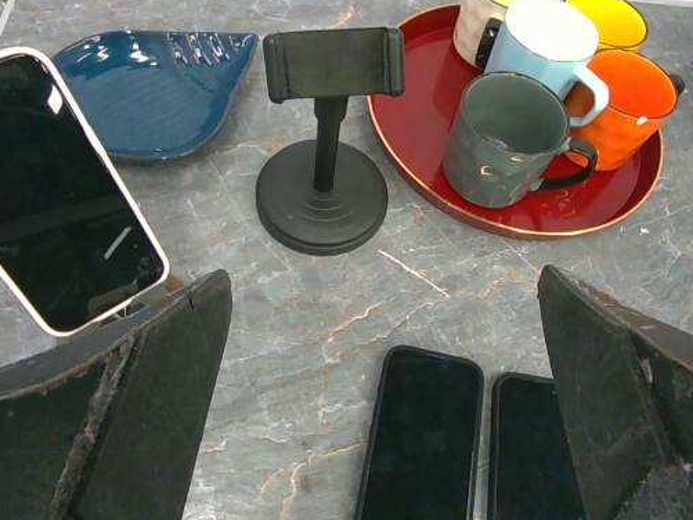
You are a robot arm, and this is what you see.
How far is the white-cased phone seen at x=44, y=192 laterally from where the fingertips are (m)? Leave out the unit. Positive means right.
-0.182
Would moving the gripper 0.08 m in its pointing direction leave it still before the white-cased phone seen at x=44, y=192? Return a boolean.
true
